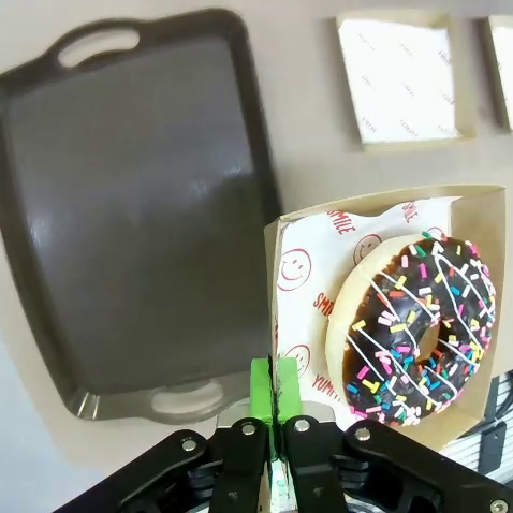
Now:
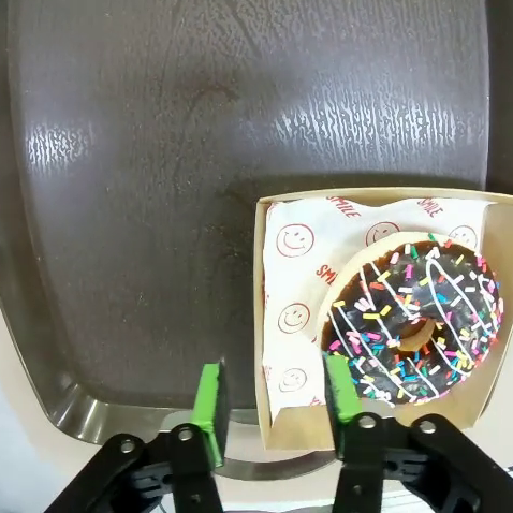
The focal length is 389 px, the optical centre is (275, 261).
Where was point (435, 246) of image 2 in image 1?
moved
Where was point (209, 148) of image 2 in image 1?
[127, 253]
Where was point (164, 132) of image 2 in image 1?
[105, 248]
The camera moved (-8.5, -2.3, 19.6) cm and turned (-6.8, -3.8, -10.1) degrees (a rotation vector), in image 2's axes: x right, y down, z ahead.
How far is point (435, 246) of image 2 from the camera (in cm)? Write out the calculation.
In image 1: it moved, so can't triangulate
Estimated depth ≈ 16.0 cm
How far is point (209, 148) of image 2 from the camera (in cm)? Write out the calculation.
In image 1: (127, 253)
Lens distortion: too large to triangulate
Estimated depth ≈ 17.6 cm
